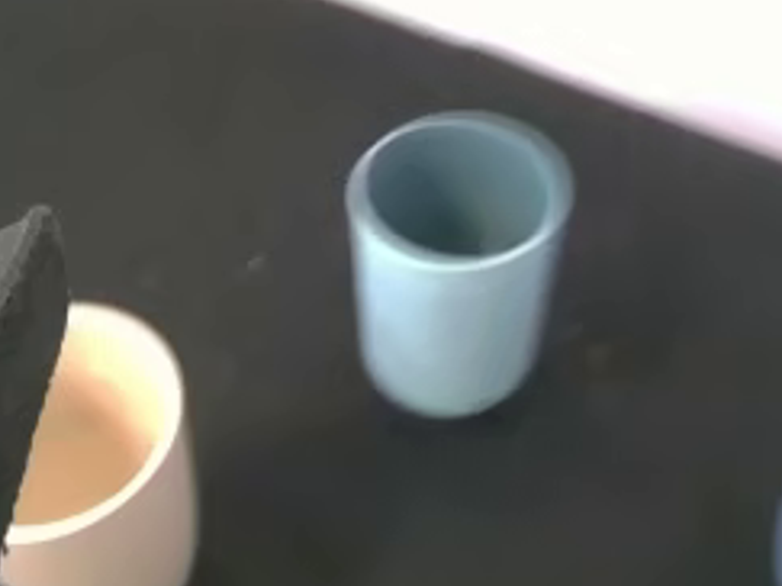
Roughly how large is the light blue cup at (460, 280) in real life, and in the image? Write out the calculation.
Real span ≈ 11.0 cm
Endpoints: (460, 114), (460, 413)
Apparent span = 413 - 114 = 299 px
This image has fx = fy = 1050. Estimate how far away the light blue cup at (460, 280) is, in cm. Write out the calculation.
Depth = focal length × real span / apparent span = 1050 × 11.0 / 299 = 38.6 cm
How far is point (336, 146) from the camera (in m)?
0.494
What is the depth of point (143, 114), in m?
0.512
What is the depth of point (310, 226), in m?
0.462
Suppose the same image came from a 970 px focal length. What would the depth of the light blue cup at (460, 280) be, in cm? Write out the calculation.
Depth = focal length × real span / apparent span = 970 × 11.0 / 299 = 35.7 cm
